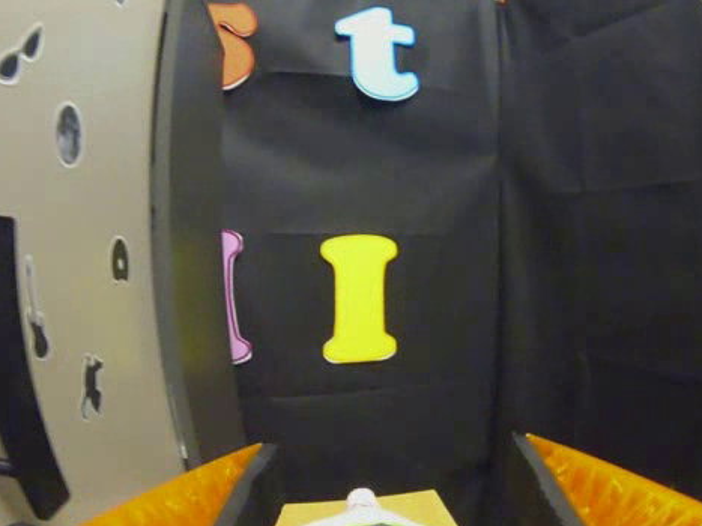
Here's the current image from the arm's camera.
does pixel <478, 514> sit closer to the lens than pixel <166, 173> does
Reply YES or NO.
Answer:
NO.
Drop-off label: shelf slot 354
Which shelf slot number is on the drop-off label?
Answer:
The drop-off label says shelf slot 354.
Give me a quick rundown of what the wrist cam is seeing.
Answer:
The camera faces dark, creased fabric with several colourful letter-shaped cutouts on it. A pale panel with small dark picture stickers or magnets runs down the left side. Orange gripper fingers come in from the bottom corners, with a partly visible pale object between them.
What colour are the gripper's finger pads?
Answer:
Orange
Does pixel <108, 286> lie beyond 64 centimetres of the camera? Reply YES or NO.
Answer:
NO.
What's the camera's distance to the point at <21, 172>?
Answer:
About 18.3 centimetres.
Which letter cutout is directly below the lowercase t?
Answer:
The capital I shape is directly below the t.
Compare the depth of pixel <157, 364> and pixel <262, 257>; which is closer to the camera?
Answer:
Pixel <157, 364>.
